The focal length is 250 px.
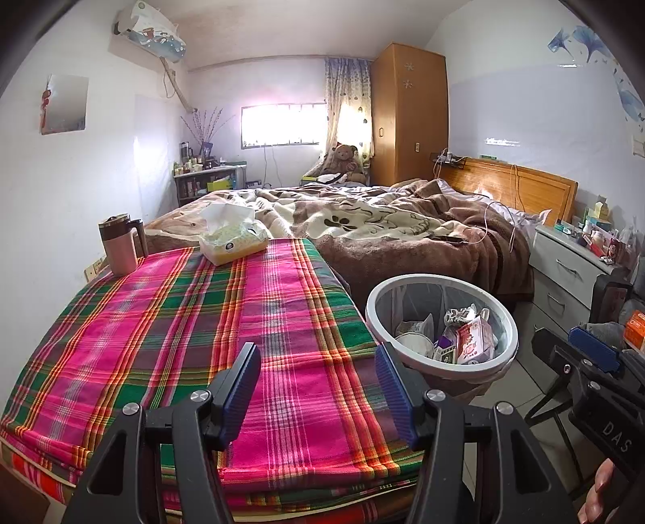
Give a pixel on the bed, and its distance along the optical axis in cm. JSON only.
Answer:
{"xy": [383, 225], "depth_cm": 95.7}

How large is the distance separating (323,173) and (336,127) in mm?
549

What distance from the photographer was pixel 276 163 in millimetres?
2587

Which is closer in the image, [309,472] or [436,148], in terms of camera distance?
[309,472]

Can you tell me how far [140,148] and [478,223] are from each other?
2.402m

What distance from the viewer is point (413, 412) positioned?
0.070m

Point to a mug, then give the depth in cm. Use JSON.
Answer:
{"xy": [120, 248], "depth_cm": 42.4}

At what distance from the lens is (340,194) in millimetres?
1483

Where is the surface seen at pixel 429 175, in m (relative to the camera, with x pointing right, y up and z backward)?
(1.010, 0.994, -1.980)

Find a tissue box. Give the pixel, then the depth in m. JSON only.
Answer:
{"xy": [231, 238], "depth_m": 0.481}

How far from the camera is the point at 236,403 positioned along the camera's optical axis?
81 millimetres

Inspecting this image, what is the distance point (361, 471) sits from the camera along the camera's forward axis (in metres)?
0.138

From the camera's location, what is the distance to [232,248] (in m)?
0.475

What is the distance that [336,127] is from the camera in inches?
92.04

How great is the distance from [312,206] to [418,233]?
45.2 centimetres

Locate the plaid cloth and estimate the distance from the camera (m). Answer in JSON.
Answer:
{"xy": [181, 322], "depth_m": 0.313}

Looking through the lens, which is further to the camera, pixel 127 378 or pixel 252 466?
pixel 127 378

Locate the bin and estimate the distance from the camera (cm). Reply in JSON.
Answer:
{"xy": [372, 322], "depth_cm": 31.5}

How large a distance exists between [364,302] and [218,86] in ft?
9.785

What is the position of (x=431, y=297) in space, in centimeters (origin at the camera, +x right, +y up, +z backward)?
(21.1, -2.7, -43.8)

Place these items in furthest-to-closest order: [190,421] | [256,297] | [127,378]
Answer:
[256,297] → [127,378] → [190,421]

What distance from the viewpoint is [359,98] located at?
2188 millimetres
